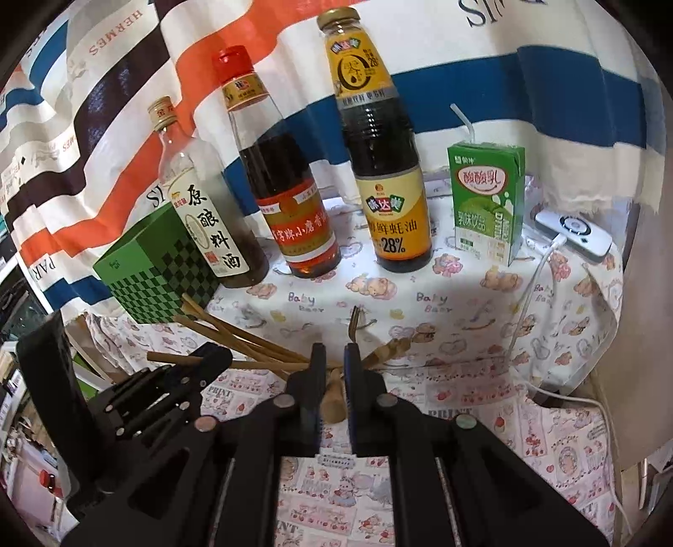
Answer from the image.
From where the picture was taken, pixel 265,495 is about 43 millimeters away.
From where the picture was taken, pixel 273,469 is about 52 millimeters away.
From where the picture was taken, pixel 388,211 is about 203 millimeters away.
From where the picture was taken, pixel 291,247 is about 258 millimeters away.
From where the picture was taken, pixel 230,274 is about 300 millimeters away.
From where the picture was taken, pixel 359,248 is about 300 millimeters away.
